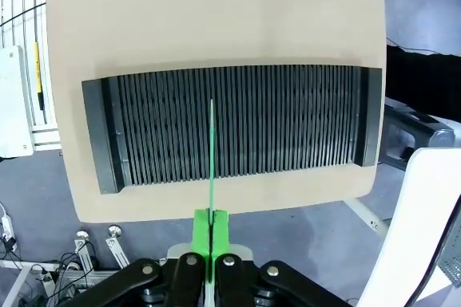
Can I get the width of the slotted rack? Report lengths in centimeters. around 17.7 cm
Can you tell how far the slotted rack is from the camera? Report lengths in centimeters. around 44.5 cm
